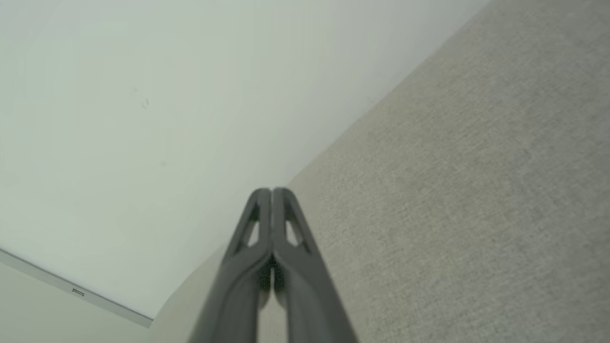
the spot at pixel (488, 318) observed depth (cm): 20.0
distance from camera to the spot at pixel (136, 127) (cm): 69.9
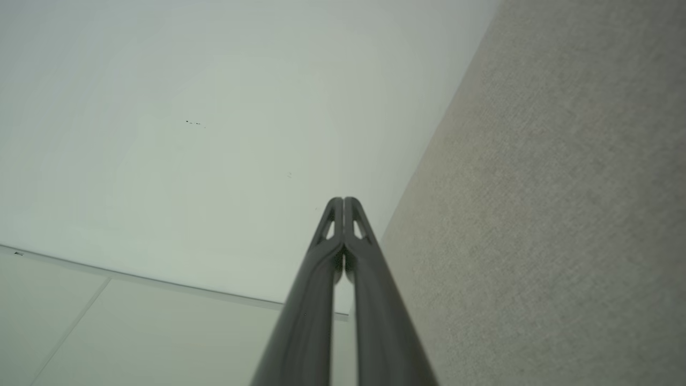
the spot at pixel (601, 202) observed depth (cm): 14.5
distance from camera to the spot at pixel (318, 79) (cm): 55.8
